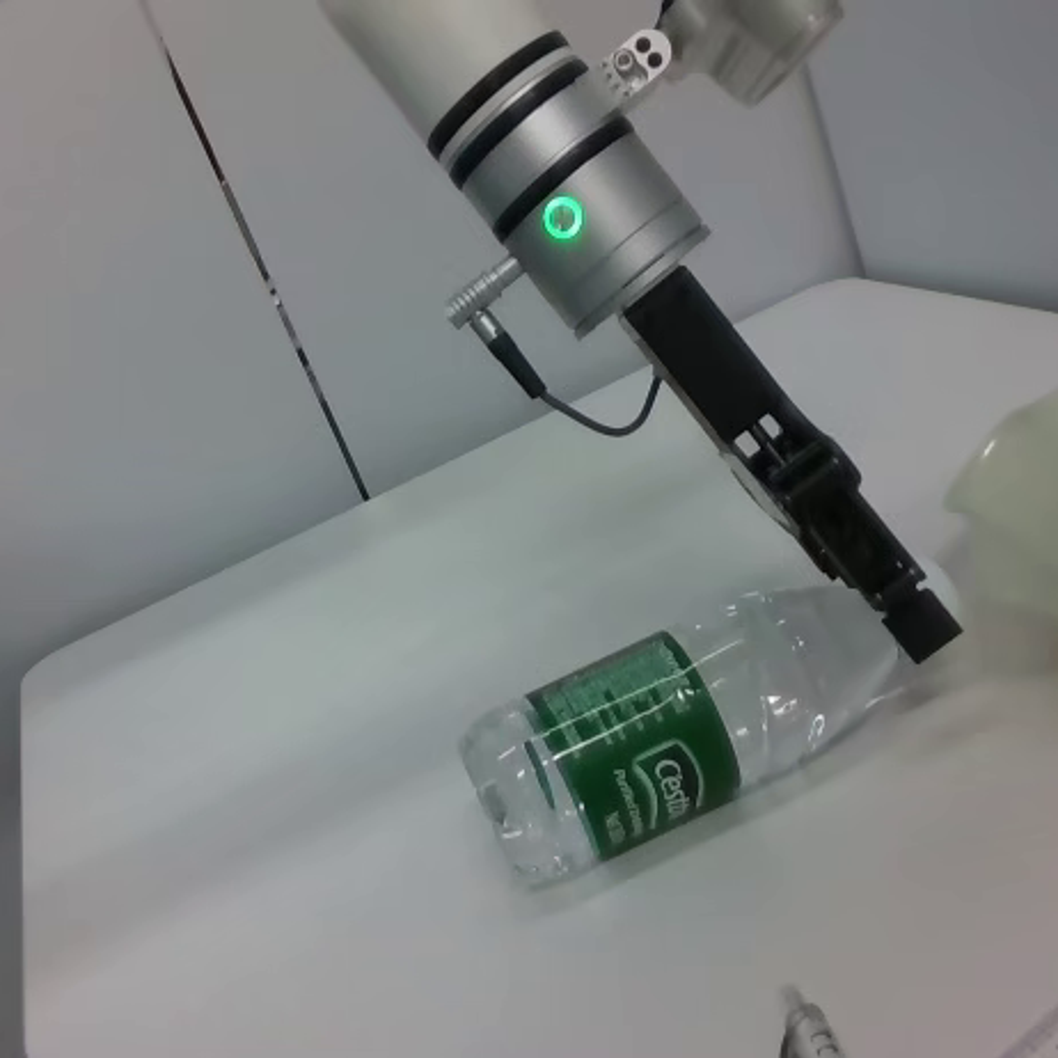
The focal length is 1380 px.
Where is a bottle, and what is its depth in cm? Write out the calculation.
Position in the image: (617, 754)
Endpoints: (648, 638), (724, 801)
Apparent size = √((724 − 648)² + (801 − 638)²) = 180 px
Real size ≈ 6.0 cm
Distance = focal length × real size / apparent size = 1380 × 6.0 / 180 = 46.0 cm
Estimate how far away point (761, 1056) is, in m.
0.374
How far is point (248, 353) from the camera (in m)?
0.869
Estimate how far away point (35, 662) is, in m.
0.869
